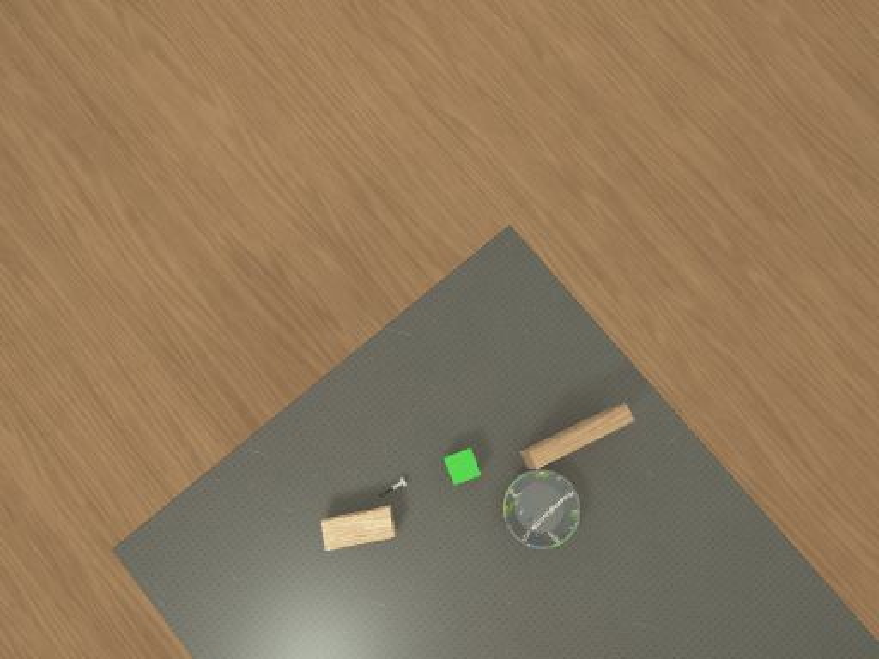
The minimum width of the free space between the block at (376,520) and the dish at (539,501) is 16 cm.
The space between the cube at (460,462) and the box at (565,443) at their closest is 7 cm.
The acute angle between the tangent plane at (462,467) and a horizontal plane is 0 deg.
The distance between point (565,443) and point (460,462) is 15 cm.
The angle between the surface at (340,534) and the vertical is 90 deg.
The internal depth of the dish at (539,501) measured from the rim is 2 cm.
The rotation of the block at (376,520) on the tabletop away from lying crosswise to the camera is 11 deg.
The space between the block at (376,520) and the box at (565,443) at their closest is 20 cm.
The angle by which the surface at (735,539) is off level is 0 deg.
